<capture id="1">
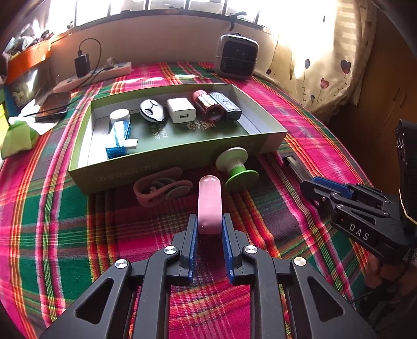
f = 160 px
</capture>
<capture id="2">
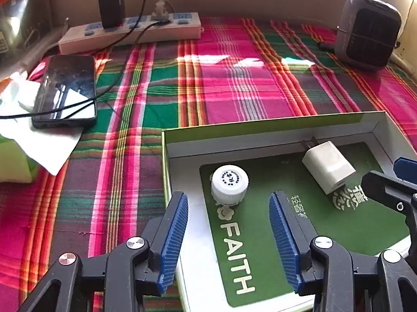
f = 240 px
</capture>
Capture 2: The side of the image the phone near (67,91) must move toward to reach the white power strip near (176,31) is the right.
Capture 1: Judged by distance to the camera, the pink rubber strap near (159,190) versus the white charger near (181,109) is closer.
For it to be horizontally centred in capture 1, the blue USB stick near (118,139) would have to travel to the right.
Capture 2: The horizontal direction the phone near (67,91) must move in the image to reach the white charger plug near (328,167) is right.
